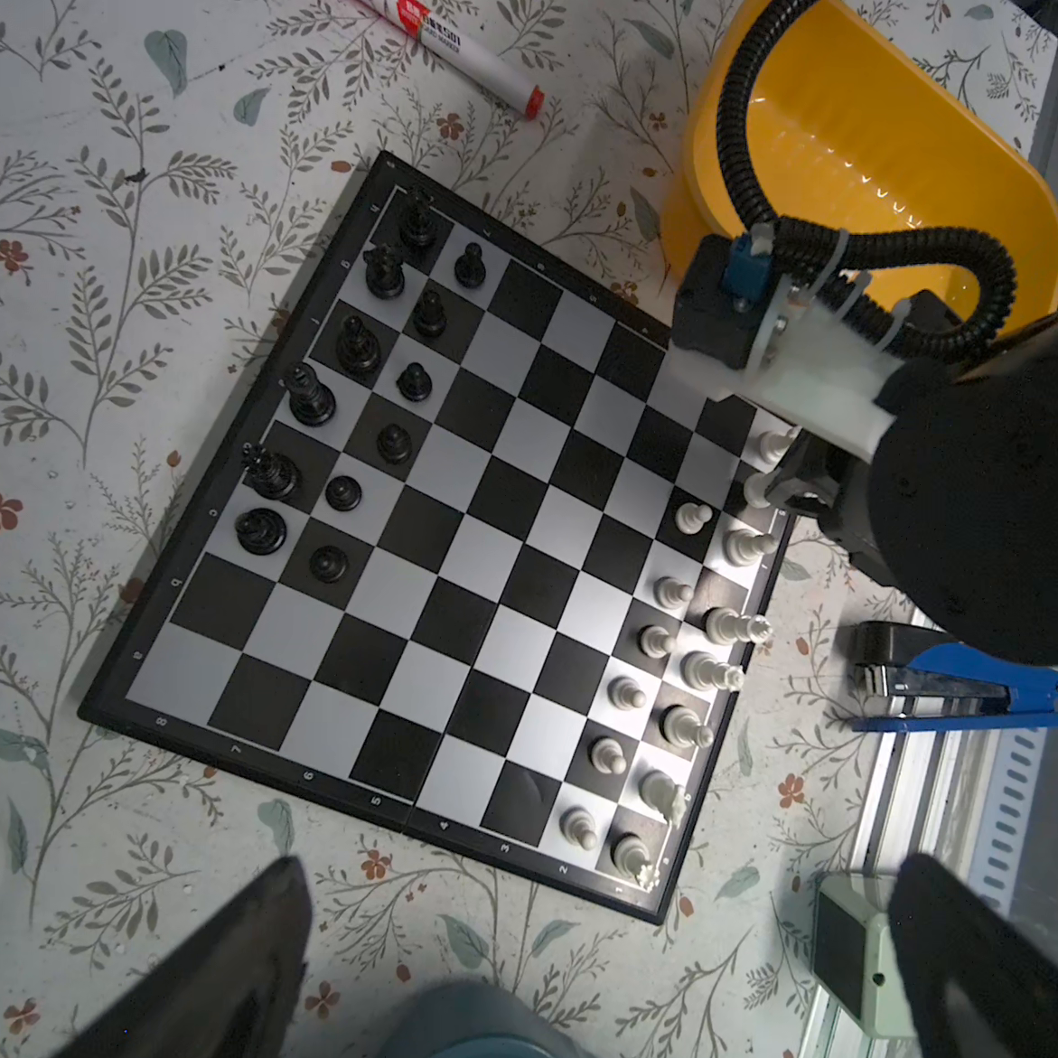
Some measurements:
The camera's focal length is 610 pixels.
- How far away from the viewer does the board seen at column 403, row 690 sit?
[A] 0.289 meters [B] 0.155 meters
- [A]
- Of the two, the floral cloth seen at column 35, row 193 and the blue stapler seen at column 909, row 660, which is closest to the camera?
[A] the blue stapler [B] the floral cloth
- [B]
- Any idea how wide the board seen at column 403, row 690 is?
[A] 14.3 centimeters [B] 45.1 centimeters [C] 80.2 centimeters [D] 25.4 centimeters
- [D]
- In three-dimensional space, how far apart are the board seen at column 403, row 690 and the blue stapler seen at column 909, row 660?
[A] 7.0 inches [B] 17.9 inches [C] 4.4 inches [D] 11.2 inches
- [D]
